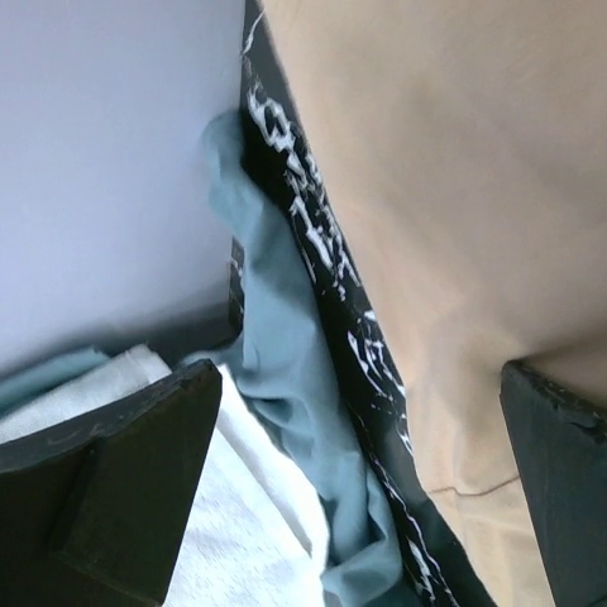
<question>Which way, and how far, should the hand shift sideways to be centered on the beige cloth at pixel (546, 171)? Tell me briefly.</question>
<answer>About 4.2 cm right, I think.</answer>
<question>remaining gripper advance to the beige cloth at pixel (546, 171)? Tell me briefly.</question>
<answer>Still 1.2 cm.</answer>
